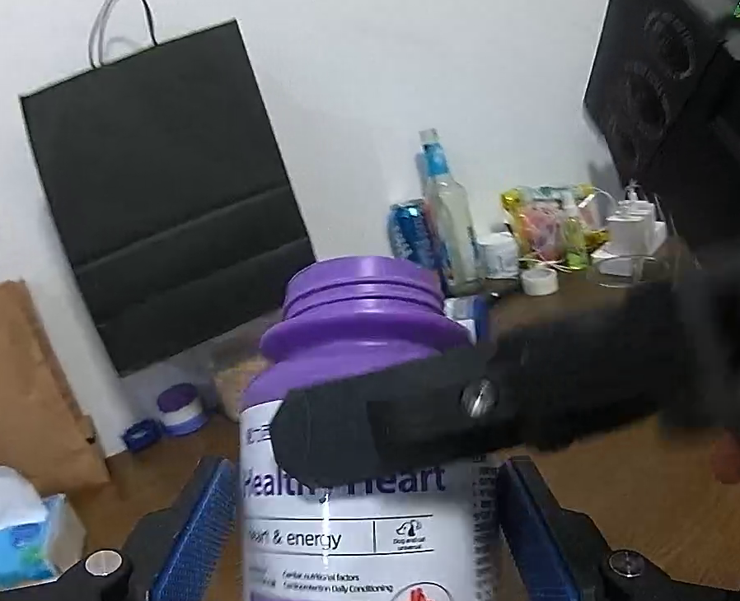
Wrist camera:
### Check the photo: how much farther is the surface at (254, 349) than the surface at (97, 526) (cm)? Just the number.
15.8

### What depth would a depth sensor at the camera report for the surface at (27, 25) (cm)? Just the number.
45.3

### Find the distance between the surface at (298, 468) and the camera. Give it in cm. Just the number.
8.3

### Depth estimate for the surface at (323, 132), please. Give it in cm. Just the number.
68.6

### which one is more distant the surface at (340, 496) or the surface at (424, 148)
surface at (424, 148)

